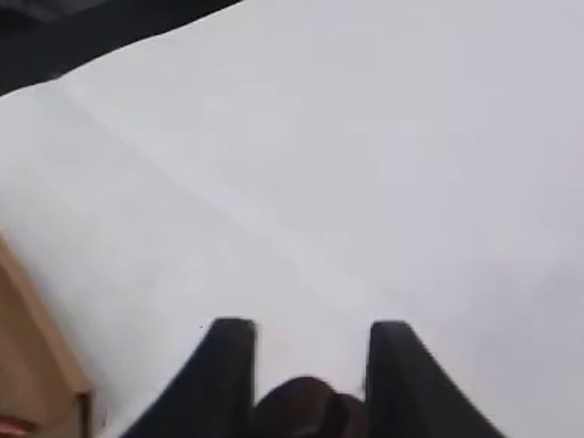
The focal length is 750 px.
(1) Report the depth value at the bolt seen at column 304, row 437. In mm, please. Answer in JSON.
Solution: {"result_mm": 116}
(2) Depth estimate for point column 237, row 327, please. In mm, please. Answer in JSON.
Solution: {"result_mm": 111}
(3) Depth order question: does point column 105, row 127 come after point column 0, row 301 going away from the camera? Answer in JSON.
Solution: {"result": true}
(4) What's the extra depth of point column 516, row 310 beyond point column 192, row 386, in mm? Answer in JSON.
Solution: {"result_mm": 265}
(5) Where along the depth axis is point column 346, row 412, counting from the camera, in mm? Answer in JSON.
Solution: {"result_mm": 118}
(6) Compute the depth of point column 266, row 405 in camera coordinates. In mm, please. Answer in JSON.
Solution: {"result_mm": 122}
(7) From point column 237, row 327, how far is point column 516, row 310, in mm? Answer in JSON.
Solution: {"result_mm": 274}
